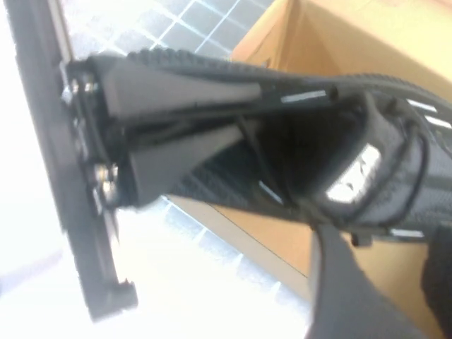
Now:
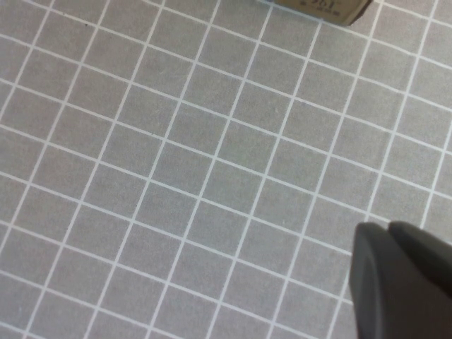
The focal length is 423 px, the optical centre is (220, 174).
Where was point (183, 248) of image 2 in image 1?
out of view
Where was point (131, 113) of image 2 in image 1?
out of view
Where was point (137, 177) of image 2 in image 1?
out of view
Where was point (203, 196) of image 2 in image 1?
out of view
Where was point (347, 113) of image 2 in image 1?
out of view
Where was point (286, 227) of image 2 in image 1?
out of view
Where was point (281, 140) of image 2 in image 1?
out of view
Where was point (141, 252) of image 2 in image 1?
out of view
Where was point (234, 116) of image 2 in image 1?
out of view
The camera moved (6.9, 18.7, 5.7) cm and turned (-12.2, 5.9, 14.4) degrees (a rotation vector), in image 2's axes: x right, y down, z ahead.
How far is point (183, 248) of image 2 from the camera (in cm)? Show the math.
Same point in image 1: out of view, so can't triangulate
Depth by eye ~ 37.5 cm
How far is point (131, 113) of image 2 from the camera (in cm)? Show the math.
Same point in image 1: out of view, so can't triangulate
Depth by eye ~ 39.2 cm
